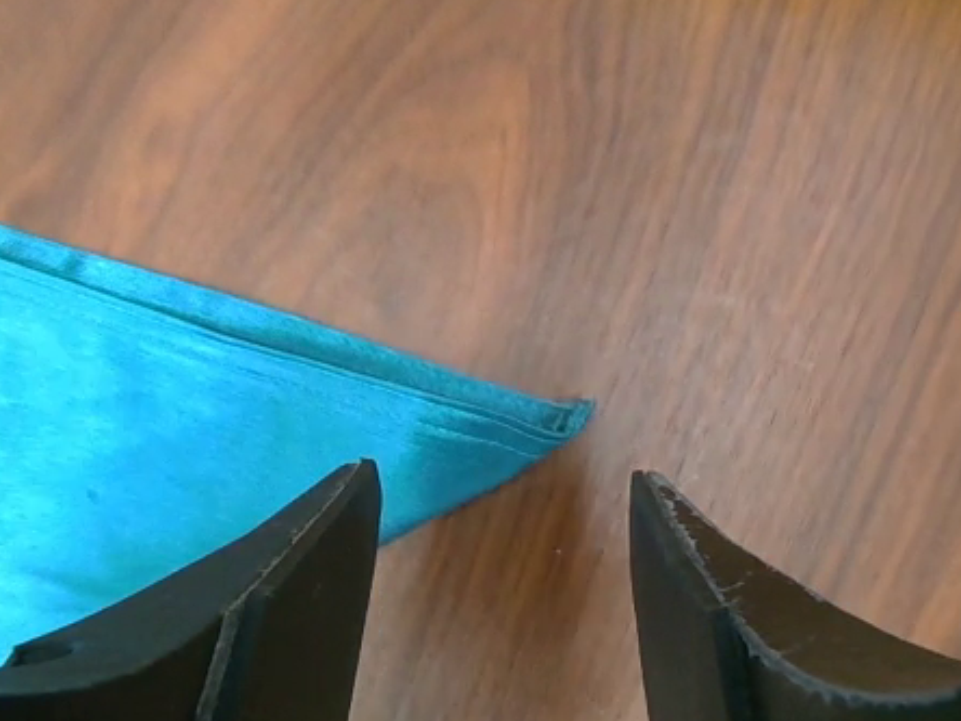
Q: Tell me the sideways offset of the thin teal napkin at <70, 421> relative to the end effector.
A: Left 3.8 in.
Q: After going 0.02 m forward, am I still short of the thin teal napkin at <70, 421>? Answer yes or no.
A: Yes.
